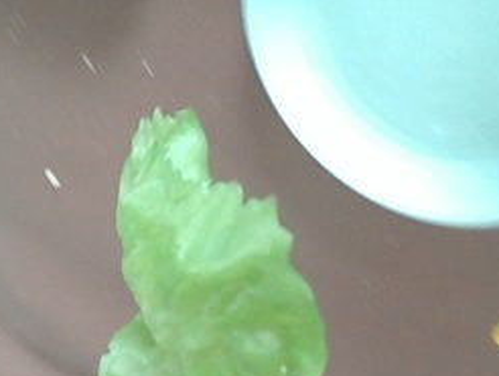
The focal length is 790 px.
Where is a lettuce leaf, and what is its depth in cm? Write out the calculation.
Location: (222, 346)
Endpoints: (136, 316), (325, 337)
Apparent size = √((325 − 136)² + (337 − 316)²) = 190 px
Real size ≈ 3.6 cm
Depth = focal length × real size ÷ apparent size = 790 × 3.6 ÷ 190 = 15.0 cm
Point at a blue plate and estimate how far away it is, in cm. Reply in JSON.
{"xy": [457, 5], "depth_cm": 36.4}
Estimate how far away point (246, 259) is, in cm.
14.6
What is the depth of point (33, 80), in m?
0.56
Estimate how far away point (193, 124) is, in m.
0.15
